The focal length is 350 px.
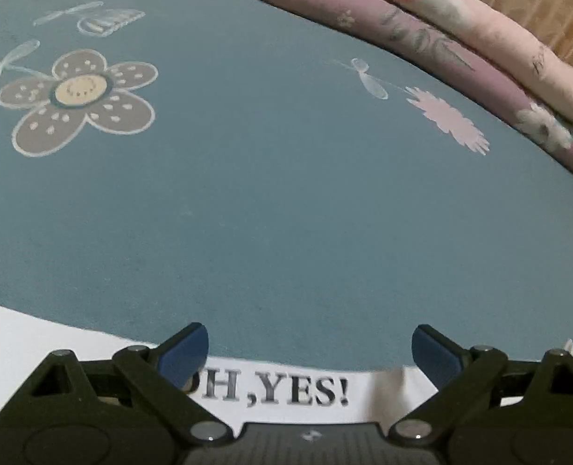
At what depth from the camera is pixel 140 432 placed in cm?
5.7

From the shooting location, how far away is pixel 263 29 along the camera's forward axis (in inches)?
18.52

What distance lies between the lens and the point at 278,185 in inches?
9.54

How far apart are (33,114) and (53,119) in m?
0.023

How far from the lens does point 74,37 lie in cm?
31.5

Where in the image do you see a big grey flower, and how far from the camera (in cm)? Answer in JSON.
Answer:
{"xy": [81, 101], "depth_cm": 24.4}

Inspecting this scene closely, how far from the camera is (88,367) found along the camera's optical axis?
8.7cm

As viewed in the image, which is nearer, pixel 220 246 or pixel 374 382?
pixel 374 382

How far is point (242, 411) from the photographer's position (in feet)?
0.447

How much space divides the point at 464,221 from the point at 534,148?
487 millimetres

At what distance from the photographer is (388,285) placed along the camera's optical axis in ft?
0.700

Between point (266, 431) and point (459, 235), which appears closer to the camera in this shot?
point (266, 431)

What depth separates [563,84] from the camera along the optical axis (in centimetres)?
51.8

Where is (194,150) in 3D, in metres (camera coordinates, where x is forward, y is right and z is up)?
(0.242, -0.067, 0.059)

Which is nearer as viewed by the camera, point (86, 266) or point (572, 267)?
point (86, 266)

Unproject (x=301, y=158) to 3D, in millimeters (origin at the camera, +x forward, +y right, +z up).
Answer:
(271, 11, 58)

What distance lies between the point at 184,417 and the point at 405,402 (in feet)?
0.443

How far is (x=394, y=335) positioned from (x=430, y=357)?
0.072m
